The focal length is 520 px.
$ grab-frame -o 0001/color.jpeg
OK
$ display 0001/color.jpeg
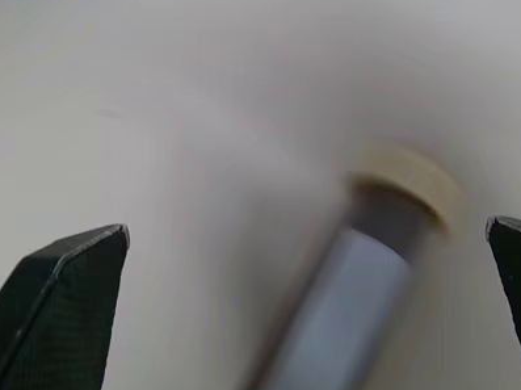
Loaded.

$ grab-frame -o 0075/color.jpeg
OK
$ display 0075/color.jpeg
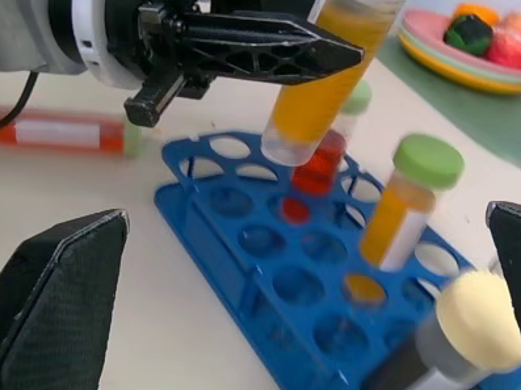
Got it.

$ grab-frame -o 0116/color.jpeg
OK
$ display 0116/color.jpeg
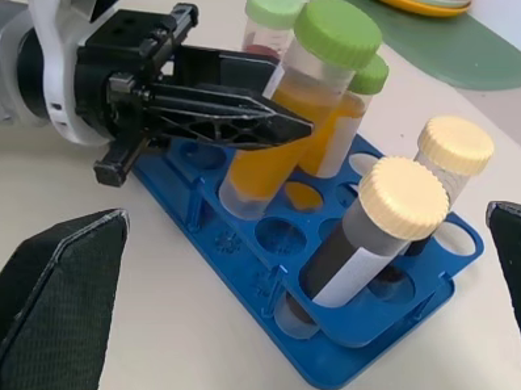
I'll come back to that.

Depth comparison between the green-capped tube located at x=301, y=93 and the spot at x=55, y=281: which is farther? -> The green-capped tube located at x=301, y=93
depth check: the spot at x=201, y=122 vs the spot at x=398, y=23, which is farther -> The spot at x=398, y=23
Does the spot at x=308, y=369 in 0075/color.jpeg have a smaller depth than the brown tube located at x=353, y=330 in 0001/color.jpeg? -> Nope
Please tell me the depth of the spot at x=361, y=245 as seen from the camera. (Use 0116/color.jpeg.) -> Approx. 21.4 centimetres
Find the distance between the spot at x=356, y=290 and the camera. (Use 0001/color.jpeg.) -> Approx. 13.3 centimetres
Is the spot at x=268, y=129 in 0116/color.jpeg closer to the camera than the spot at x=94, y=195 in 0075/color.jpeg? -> Yep
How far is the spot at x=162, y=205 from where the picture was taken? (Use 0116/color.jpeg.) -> Approx. 32.5 centimetres
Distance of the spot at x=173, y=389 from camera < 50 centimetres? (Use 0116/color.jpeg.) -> Yep
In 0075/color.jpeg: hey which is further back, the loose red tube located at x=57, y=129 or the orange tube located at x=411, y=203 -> The loose red tube
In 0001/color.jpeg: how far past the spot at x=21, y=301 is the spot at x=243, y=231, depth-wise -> Approx. 9.7 centimetres
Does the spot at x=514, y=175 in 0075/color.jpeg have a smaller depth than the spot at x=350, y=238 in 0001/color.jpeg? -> Nope
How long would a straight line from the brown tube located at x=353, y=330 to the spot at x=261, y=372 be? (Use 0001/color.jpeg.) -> Approx. 2.5 centimetres
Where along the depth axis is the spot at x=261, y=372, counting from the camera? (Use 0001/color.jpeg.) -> Approx. 13.1 centimetres
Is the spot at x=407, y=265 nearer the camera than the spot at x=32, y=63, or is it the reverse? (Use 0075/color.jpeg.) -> The spot at x=32, y=63
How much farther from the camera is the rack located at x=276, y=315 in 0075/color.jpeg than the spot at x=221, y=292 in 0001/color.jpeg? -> 12.0 centimetres
